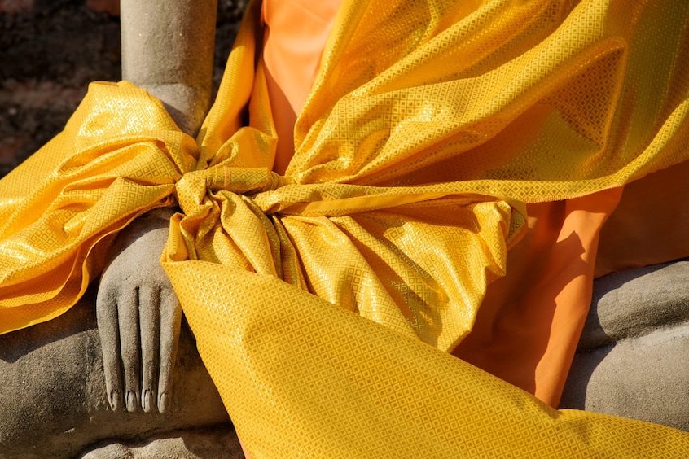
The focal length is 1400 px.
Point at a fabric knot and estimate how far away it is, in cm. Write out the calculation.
Position in the image: (222, 183)
Opposite edges: (175, 192), (278, 175)
Span in the image = √((278 − 175)² + (192 − 175)²) = 104 px
Physical span ≈ 11.0 cm
Depth = focal length × physical span ÷ span in the image = 1400 × 11.0 ÷ 104 = 148.1 cm
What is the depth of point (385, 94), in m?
1.487
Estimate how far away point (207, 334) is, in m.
1.343
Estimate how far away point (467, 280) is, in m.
1.423
